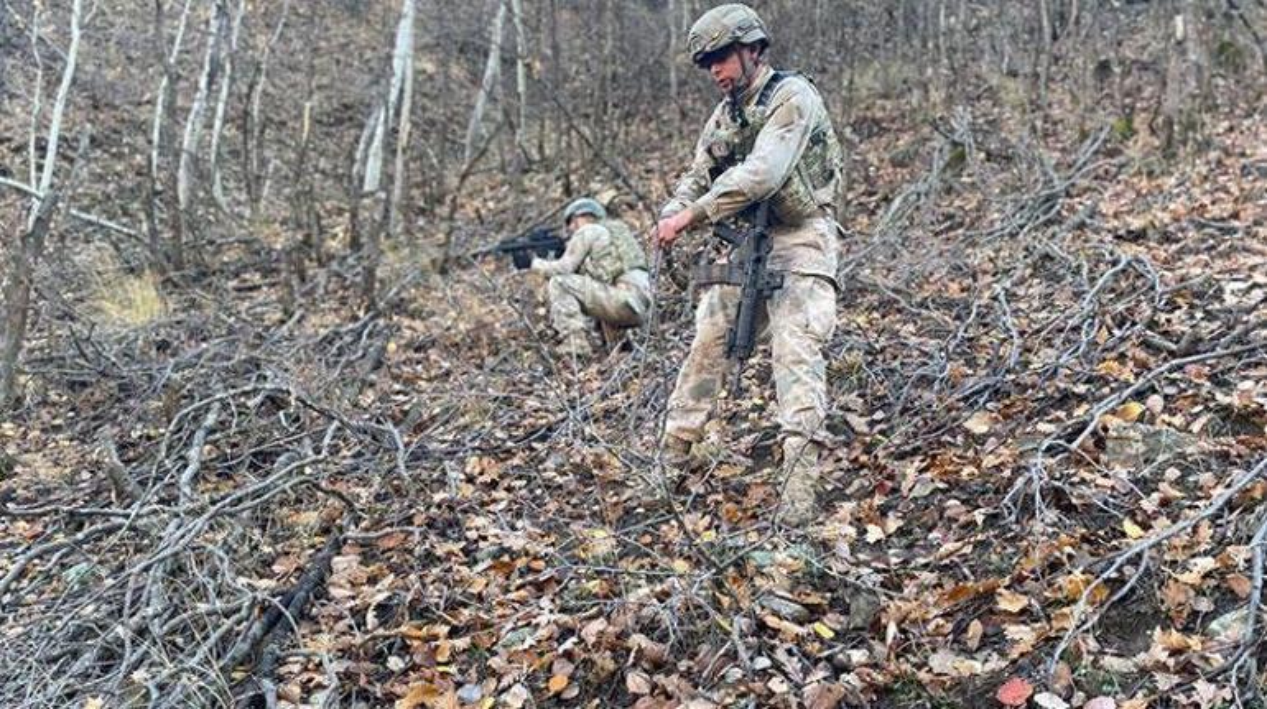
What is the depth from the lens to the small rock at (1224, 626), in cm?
293.6
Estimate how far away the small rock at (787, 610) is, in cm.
347.3
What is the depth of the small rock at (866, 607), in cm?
337.5
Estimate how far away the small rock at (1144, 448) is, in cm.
396.3
